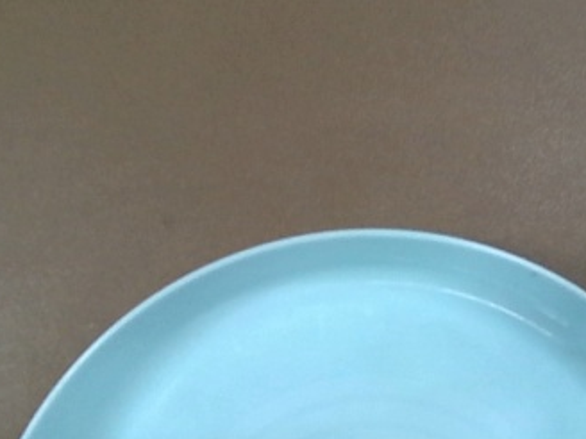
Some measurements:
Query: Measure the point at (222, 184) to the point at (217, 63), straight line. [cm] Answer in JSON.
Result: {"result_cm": 3.3}
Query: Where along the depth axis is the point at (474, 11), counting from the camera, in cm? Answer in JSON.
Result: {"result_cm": 19.0}
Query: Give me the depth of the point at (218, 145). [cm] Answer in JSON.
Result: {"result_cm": 19.1}
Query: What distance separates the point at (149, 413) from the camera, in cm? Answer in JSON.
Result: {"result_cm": 17.6}
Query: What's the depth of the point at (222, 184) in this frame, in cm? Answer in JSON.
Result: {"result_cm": 18.9}
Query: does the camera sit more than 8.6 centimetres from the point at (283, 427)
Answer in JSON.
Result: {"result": true}
